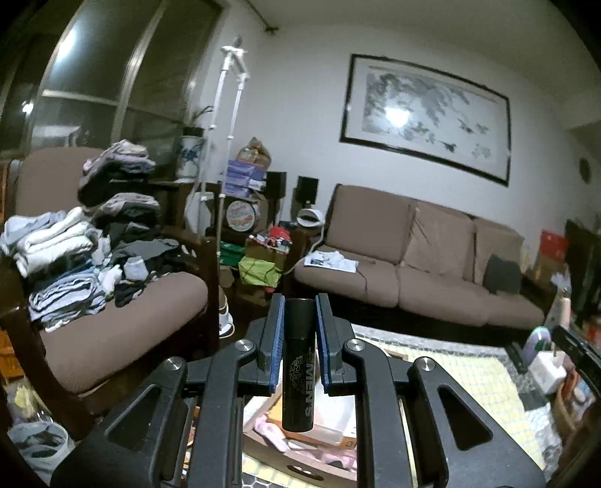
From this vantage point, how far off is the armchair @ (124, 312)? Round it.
0.5 m
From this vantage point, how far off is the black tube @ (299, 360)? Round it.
0.1 m
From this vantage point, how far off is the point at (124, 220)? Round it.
0.7 m
